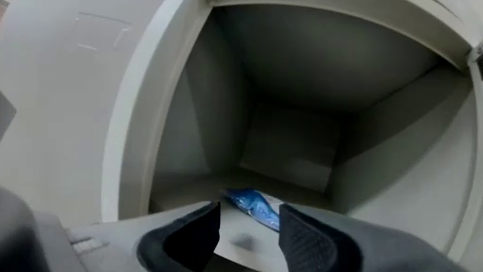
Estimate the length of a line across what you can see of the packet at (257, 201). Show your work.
True span ≈ 3.0 cm
Edge pixels: (248, 215), (262, 194)
Span in pixels = sqrt((262 - 248)^2 + (215 - 194)^2) = 25 px
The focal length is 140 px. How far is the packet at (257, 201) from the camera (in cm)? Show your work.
Distance = focal length * true span / span in pixels = 140 * 3.0 / 25 = 16.8 cm
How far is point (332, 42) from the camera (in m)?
0.12
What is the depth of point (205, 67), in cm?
17.7
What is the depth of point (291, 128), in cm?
44.9
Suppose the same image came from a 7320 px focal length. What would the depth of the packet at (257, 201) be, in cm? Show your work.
Distance = focal length * true span / span in pixels = 7320 * 3.0 / 25 = 878.4 cm
